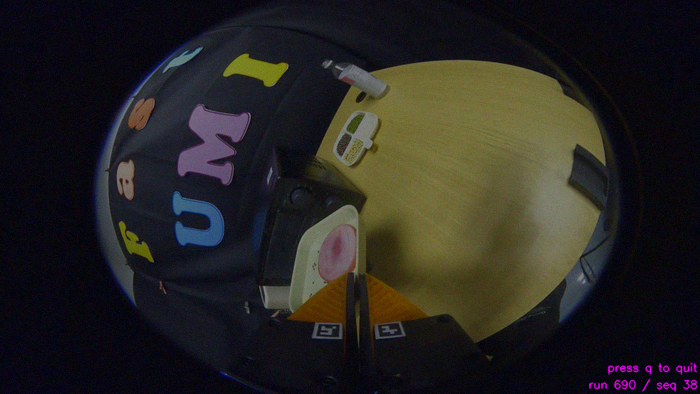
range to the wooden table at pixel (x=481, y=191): 19.3 cm
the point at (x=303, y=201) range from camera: 28.8 cm
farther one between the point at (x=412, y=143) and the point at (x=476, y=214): The point at (x=412, y=143)
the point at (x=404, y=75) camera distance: 33.3 cm
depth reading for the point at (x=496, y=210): 17.3 cm
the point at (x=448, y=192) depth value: 23.5 cm
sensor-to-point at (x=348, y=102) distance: 54.6 cm
